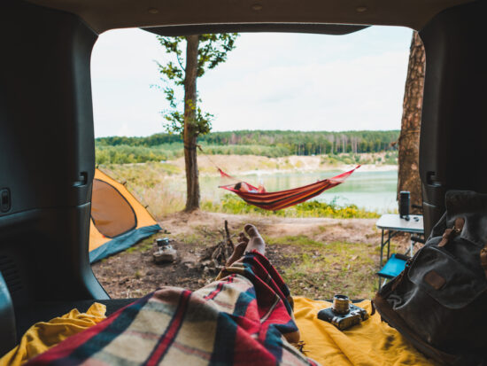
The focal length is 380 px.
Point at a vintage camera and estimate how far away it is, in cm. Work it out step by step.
Location: (343, 313)
Edges: (319, 312), (367, 315)
Span in pixels = √((367 − 319)² + (315 − 312)²) = 48 px
Real span ≈ 13.0 cm
Distance = focal length × real span / span in pixels = 380 × 13.0 / 48 = 102.9 cm
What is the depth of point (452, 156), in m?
1.149
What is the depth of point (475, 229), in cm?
87.1
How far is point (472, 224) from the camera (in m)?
0.883
